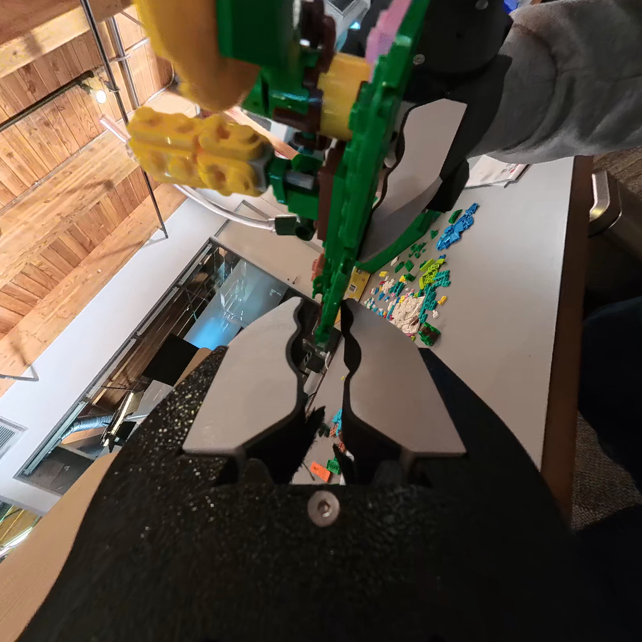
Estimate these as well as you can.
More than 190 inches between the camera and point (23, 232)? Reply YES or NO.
NO
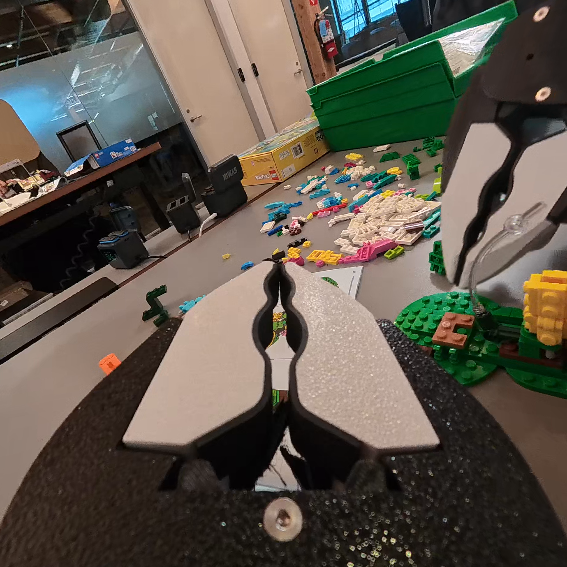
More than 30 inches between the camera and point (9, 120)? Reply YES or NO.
YES
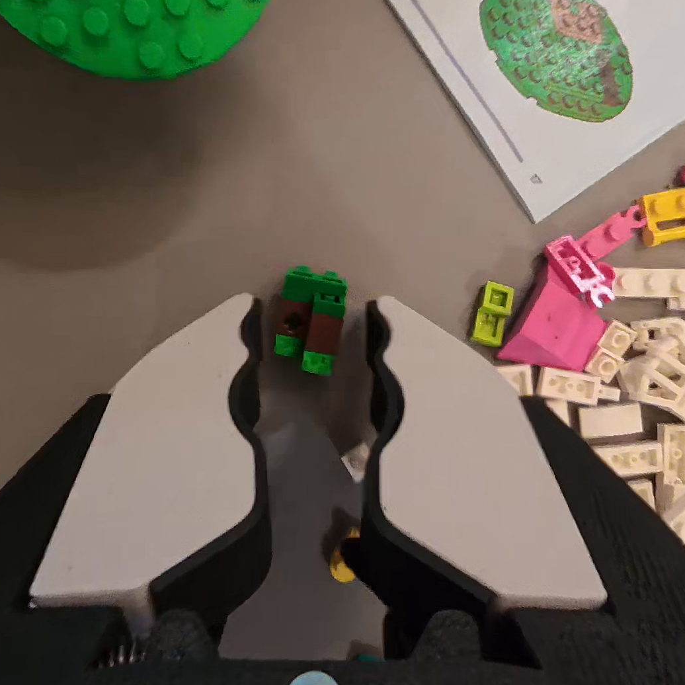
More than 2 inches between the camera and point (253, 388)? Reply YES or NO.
YES
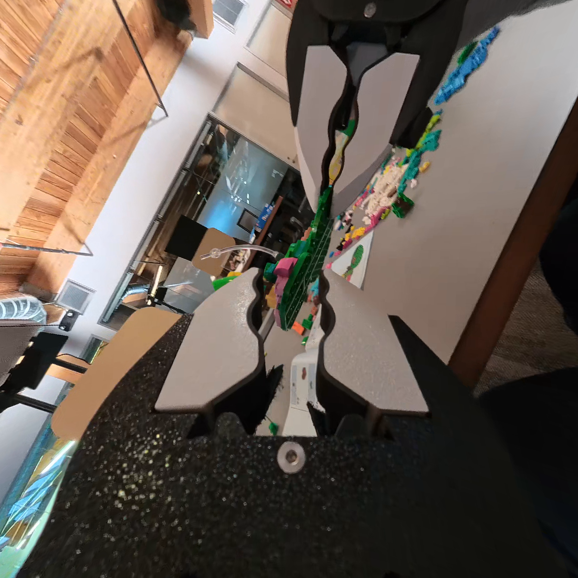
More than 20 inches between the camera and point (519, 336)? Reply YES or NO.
YES
